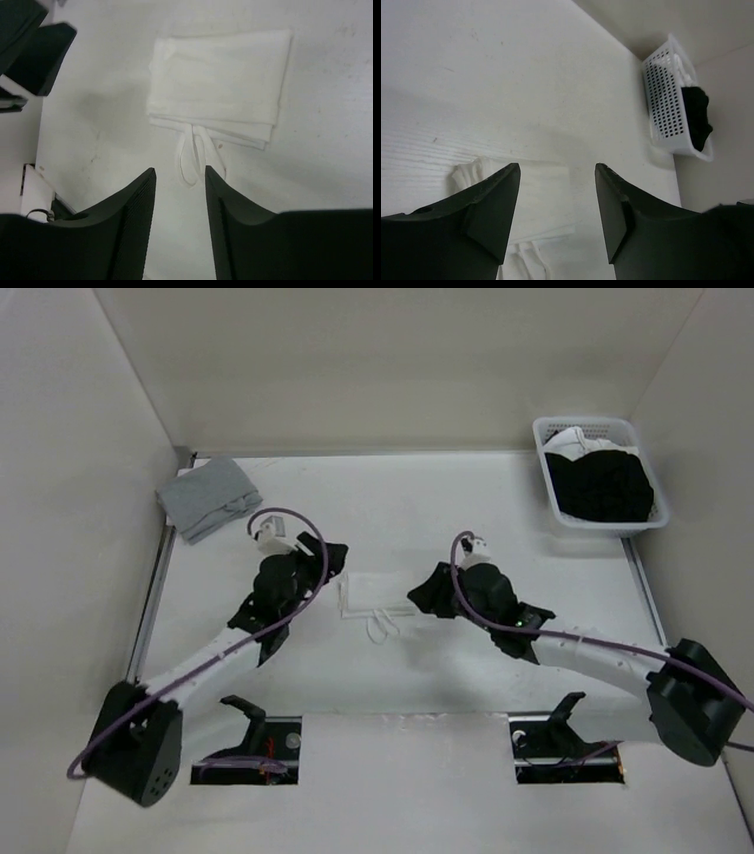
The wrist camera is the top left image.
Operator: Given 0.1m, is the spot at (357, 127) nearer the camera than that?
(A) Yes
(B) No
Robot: (B) No
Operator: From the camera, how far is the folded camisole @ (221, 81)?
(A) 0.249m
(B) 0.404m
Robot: (A) 0.249m
